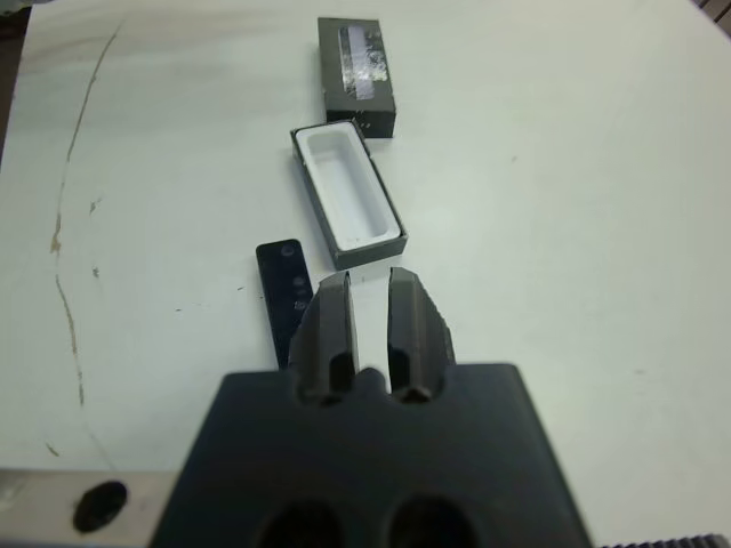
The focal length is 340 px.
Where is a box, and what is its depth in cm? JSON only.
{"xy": [354, 65], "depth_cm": 26.7}
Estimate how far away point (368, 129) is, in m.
0.265
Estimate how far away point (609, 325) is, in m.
0.232
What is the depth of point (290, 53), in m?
0.303
